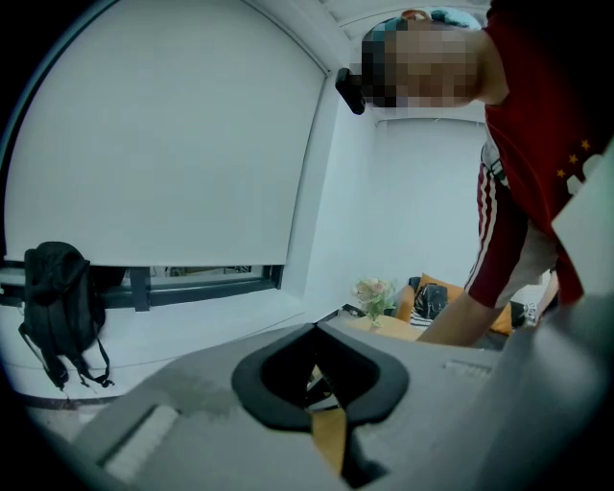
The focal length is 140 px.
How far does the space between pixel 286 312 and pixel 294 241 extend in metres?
0.519

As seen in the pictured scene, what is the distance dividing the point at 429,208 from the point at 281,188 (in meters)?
1.687

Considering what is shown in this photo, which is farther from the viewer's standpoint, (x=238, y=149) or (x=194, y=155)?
(x=238, y=149)

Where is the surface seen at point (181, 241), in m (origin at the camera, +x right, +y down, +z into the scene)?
(-0.611, -0.021, 0.566)

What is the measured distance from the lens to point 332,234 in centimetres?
118.7

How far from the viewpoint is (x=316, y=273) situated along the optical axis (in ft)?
3.621

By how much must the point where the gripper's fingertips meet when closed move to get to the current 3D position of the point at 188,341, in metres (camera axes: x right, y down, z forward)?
(-0.511, 0.350, 0.323)

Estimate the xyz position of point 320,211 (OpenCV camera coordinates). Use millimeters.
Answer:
(86, -244, 1011)

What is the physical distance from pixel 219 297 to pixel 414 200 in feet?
7.181

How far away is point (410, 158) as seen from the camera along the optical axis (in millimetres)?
1531

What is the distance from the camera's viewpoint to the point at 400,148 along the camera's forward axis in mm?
1598

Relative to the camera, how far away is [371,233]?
1.823 metres

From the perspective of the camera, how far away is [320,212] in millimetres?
1012

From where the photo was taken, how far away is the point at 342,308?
167.8cm

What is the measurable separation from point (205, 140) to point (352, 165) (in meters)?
1.208

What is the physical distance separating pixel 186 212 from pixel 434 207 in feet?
7.349

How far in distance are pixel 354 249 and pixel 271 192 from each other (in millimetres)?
1130

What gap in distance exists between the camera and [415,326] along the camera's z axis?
822mm

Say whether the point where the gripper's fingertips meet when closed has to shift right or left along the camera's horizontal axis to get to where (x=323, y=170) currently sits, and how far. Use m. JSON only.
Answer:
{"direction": "right", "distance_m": 0.101}

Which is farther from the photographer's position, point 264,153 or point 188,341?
point 264,153

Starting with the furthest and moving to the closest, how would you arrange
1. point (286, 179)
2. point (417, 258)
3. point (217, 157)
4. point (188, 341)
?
point (417, 258), point (286, 179), point (217, 157), point (188, 341)

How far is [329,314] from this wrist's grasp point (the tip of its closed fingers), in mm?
1505

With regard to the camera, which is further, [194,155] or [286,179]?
[286,179]

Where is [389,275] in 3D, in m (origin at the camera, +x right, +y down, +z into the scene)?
(1.007, 0.375, 1.641)

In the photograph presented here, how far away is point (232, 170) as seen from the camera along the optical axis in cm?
69.0

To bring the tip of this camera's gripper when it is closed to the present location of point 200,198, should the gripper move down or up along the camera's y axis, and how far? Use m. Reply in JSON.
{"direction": "up", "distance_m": 0.290}

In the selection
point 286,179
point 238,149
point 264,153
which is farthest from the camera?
point 286,179
